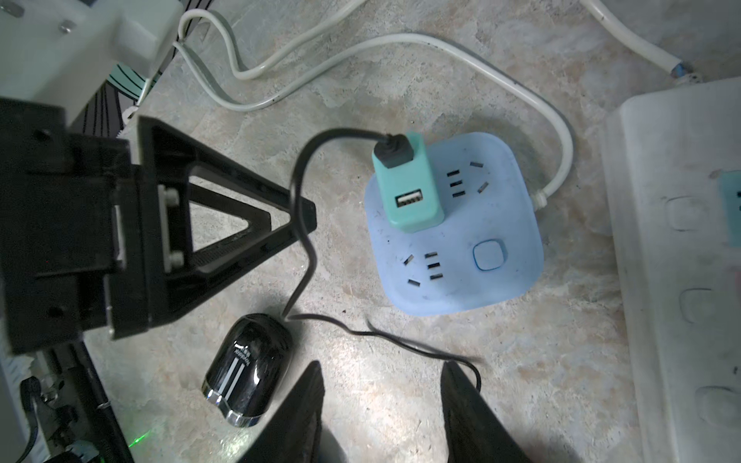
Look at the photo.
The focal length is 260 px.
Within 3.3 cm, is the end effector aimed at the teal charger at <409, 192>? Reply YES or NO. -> NO.
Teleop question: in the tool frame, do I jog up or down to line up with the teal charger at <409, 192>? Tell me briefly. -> Move up.
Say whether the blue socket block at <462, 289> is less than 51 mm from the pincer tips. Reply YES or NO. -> NO.
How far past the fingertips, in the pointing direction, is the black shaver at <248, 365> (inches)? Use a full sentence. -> Depth-wise, along the approach, the black shaver at <248, 365> lies in front of the fingers by 2.6 in.
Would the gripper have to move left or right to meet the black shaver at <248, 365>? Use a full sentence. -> The side of the gripper that the black shaver at <248, 365> is on is the left.
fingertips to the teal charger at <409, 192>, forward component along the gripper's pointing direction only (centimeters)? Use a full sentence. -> In the gripper's forward direction, the gap from the tips to the teal charger at <409, 192> measures 5.1 cm.
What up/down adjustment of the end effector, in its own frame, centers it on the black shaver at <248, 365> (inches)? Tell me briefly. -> Go 3.2 in down.
